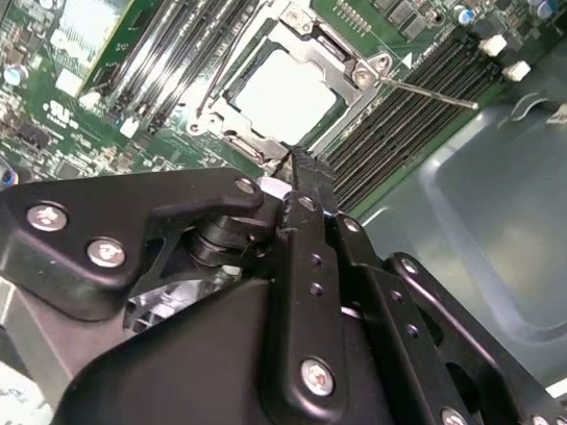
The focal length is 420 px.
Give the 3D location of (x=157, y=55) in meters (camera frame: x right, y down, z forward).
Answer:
(-0.064, -0.080, 0.207)

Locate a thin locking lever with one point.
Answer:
(429, 95)

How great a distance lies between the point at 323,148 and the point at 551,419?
17.8 cm

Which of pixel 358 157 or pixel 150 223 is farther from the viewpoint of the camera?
pixel 358 157

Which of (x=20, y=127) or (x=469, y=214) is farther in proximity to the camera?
(x=20, y=127)

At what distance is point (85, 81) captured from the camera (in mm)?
183

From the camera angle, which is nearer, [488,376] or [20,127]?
[488,376]

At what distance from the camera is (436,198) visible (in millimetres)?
230

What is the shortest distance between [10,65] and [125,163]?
77mm

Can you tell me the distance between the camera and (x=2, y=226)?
64 millimetres

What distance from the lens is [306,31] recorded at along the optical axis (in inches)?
7.93

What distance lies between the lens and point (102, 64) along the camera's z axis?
18.5cm

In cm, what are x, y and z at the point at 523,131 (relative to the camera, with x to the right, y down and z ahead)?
(12.0, -4.0, 20.7)

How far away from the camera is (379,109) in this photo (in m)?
0.23

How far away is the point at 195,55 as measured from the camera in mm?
209

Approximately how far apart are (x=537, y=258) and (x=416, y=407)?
127mm

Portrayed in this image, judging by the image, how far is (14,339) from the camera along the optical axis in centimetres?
6.9

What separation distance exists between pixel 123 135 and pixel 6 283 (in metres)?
0.18
